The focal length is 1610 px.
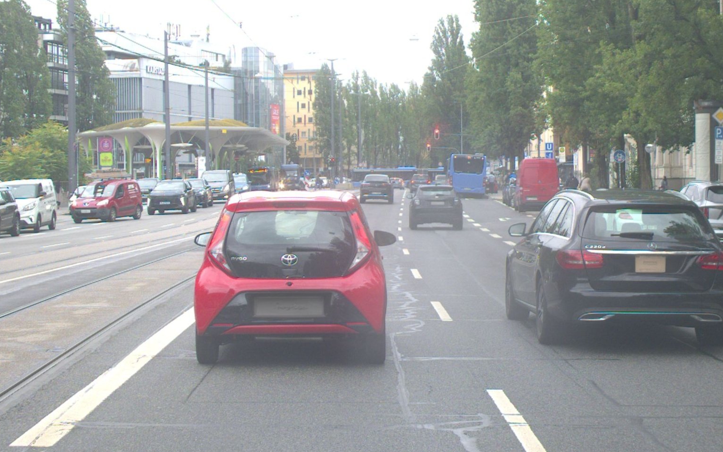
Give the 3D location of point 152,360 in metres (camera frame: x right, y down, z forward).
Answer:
(-1.79, 1.15, 13.87)

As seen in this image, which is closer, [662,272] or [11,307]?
[662,272]

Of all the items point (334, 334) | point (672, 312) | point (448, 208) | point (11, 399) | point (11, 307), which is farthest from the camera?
point (448, 208)

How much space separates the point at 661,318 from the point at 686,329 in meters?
0.45

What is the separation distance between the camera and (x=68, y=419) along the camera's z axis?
10.4 meters

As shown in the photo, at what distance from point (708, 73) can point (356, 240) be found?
139 ft

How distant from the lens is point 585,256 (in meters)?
14.2

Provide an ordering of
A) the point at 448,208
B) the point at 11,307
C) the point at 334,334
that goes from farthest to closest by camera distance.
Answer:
the point at 448,208
the point at 11,307
the point at 334,334

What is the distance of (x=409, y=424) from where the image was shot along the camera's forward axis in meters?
10.4

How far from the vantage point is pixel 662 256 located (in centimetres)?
1398

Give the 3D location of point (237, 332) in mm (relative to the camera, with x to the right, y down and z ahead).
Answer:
(-986, 840, 12799)

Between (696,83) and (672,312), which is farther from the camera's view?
(696,83)

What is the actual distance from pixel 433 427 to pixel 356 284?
2.71 meters

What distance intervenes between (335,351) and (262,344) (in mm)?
667

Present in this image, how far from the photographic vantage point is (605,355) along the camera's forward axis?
14464mm

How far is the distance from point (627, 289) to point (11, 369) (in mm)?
5247

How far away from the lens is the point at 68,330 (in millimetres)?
16722

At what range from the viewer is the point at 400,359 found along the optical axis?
1411 cm

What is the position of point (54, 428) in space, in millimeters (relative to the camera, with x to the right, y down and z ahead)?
(-1914, 1255, 10077)

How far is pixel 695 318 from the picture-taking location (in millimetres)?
13863

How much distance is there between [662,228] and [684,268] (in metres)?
0.40

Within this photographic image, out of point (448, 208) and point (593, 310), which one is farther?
point (448, 208)

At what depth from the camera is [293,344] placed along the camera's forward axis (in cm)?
1308
